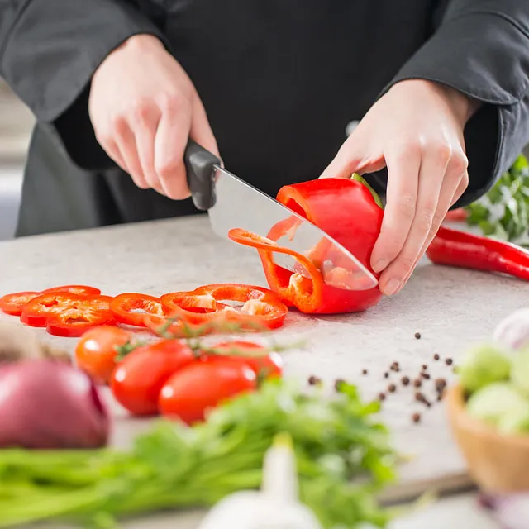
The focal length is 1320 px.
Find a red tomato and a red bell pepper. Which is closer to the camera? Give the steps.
Red tomato: pixel (204, 388), depth ≈ 70.0 cm
Red bell pepper: pixel (339, 223), depth ≈ 86.7 cm
Comparison: 70.0 < 86.7
Answer: red tomato
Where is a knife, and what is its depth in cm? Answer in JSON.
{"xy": [261, 217], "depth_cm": 89.4}
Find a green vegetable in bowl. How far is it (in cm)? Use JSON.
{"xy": [483, 367], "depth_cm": 64.9}
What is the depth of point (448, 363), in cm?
79.3
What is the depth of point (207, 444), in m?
0.631
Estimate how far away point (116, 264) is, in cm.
100.8
